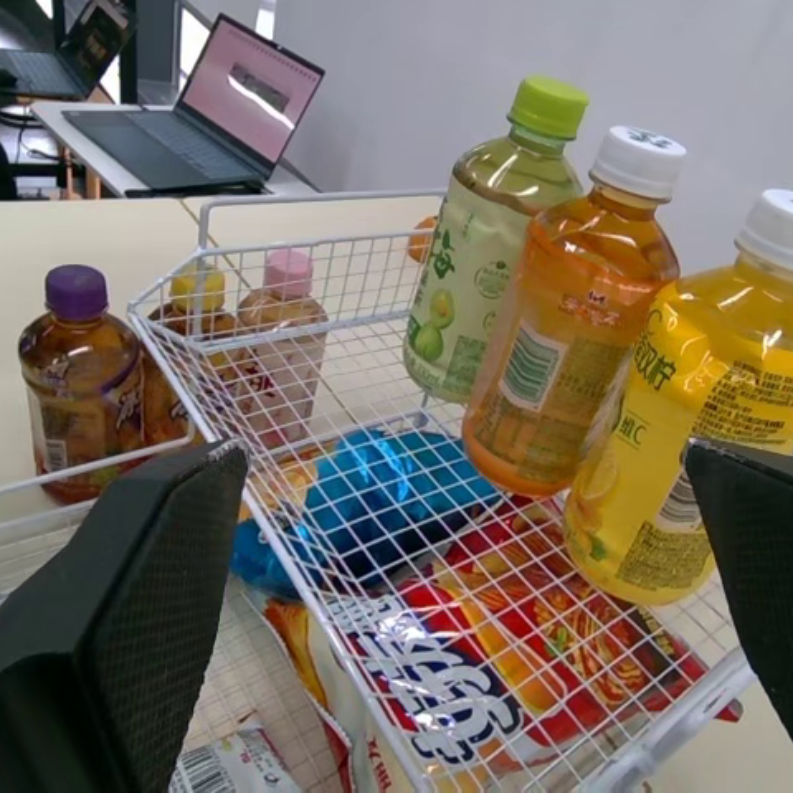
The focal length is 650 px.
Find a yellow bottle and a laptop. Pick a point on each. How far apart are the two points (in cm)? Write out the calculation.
Yellow bottle: pixel (736, 362), depth ≈ 19.2 cm
Laptop: pixel (246, 94), depth ≈ 111.6 cm
Difference across the image ≈ 65.5 cm
Depth difference = 111.6 − 19.2 = 92.4 cm
Straight-line distance = √(difference across the image² + depth difference²) = √(65.5² + 92.4²) = 113.3 cm
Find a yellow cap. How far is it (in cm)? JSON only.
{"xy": [213, 296], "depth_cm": 32.0}
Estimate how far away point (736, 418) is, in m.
0.20
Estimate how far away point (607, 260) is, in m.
0.23
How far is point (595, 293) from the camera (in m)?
0.23
